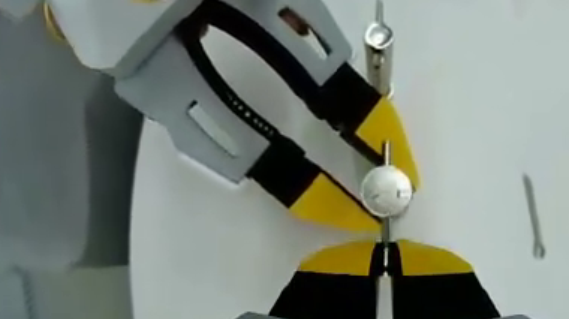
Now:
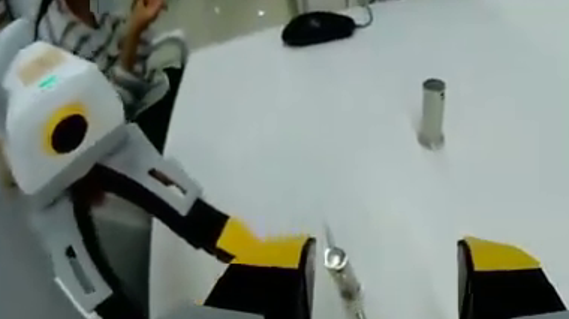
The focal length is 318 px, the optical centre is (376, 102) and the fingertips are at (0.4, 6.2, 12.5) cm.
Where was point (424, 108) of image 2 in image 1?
out of view
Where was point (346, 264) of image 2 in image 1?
[389, 46]
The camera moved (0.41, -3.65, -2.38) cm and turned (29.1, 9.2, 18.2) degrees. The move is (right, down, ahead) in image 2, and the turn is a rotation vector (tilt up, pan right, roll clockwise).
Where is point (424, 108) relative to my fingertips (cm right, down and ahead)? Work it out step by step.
Match in image 1: out of view, so can't triangulate
Estimated depth: about 26.8 cm
Right of the camera = (x - centre x) * depth / focal length = (424 - 376) * 26.8 / 318 = 4.0 cm
Down from the camera = (y - centre y) * depth / focal length = (108 - 102) * 26.8 / 318 = 0.5 cm
Offset = (right, down, depth) - fingertips = (4.0, 0.5, 26.8) - (0.4, 6.2, 12.5) = (3.6, -5.7, 14.3) cm
Between the fingers? no
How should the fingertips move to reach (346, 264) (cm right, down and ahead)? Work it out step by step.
Match in image 1: (389, 46)
Lens distortion: too large to triangulate
Estimated depth: about 15.4 cm
Right of the camera: about -1.6 cm
Down from the camera: about 8.7 cm
Offset = (right, down, depth) - fingertips = (-1.6, 8.7, 15.4) - (0.4, 6.2, 12.5) = (-2.0, 2.5, 2.9) cm
Between the fingers? no
